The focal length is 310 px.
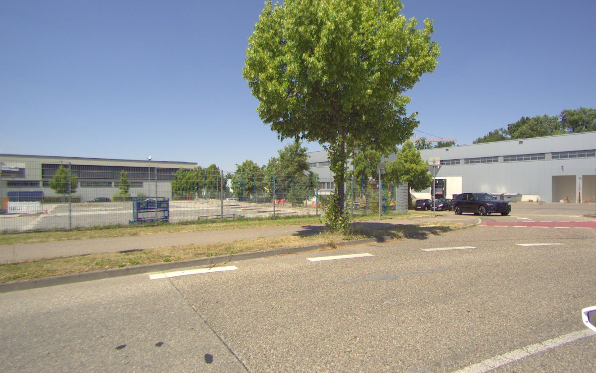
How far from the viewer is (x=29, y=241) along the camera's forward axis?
7.39m

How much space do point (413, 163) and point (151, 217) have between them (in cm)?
3627

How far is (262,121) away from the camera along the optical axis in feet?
26.7

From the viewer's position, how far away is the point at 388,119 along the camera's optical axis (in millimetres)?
9368

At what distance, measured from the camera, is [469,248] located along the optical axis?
286 inches

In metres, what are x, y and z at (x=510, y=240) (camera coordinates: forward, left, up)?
(8.39, -5.78, -1.37)

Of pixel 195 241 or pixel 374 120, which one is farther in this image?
pixel 374 120

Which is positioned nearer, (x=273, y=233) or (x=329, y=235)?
(x=329, y=235)

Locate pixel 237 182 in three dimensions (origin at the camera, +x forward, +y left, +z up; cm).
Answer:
(4943, 1015, 98)

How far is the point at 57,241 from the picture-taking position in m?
7.35

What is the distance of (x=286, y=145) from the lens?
40801 mm

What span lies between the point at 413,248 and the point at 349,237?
1.56m

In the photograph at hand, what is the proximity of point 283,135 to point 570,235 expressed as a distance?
9.23 meters

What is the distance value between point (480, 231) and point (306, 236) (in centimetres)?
642

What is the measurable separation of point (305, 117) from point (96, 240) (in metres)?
6.27

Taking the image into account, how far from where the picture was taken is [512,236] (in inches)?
356

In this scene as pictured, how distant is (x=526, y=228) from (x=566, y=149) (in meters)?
56.6

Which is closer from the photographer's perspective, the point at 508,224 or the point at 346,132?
the point at 346,132

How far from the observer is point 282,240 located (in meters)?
7.34

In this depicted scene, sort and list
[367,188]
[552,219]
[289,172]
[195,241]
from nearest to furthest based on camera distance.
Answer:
[195,241] < [552,219] < [367,188] < [289,172]

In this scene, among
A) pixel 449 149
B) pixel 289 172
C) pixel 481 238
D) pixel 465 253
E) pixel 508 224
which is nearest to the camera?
pixel 465 253

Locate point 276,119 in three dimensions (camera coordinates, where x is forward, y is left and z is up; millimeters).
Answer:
(8559, 675, 1863)

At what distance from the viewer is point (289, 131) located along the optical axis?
8645 mm
